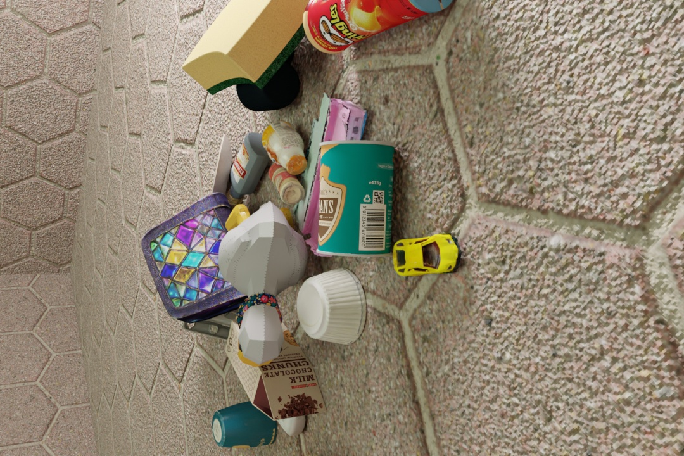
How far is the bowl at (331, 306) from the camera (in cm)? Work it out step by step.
Edge pixels: (337, 268), (337, 343)
Physical span ≈ 11.2 cm
Apparent span = 343 - 268 = 75 px
Focal length ≈ 580 px
Distance from the camera = focal length * physical span / apparent span = 580 * 11.2 / 75 = 86.6 cm
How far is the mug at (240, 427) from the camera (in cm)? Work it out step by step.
Edge pixels: (211, 424), (277, 424)
Physical span ≈ 12.5 cm
Apparent span = 277 - 211 = 66 px
Distance from the camera = focal length * physical span / apparent span = 580 * 12.5 / 66 = 109.8 cm
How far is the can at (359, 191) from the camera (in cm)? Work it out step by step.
Edge pixels: (357, 140), (353, 255)
Physical span ≈ 15.2 cm
Apparent span = sqrt((357 - 353)^2 + (255 - 140)^2) = 115 px
Distance from the camera = focal length * physical span / apparent span = 580 * 15.2 / 115 = 76.7 cm
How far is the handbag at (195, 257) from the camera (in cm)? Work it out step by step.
Edge pixels: (183, 209), (220, 314)
Physical span ≈ 21.0 cm
Apparent span = sqrt((220 - 183)^2 + (314 - 209)^2) = 111 px
Distance from the camera = focal length * physical span / apparent span = 580 * 21.0 / 111 = 109.7 cm
